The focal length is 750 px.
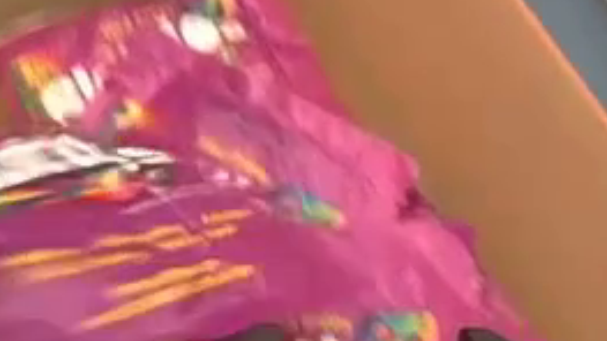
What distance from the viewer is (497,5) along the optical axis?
5.94 inches

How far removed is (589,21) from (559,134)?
0.104 m

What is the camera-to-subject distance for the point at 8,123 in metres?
0.193

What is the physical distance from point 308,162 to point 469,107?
0.041 metres

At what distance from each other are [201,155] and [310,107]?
0.031m

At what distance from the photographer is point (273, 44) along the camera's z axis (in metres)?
0.205

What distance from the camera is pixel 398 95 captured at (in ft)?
0.630

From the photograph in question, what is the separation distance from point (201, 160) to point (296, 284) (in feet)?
0.131

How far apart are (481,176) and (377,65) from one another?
4.1 centimetres

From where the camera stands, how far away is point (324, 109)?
0.195 meters

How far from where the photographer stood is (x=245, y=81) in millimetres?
197

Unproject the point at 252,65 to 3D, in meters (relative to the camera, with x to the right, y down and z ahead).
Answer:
(-0.013, -0.027, 0.200)

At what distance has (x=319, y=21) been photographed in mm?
210

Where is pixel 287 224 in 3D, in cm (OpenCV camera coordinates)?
(-0.4, 1.2, 16.6)

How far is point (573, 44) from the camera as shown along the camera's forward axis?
23.2 cm

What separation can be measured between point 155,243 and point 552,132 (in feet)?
0.271

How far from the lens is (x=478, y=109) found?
0.167 meters

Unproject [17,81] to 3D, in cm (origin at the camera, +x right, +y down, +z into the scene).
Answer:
(-7.3, -2.2, 19.4)
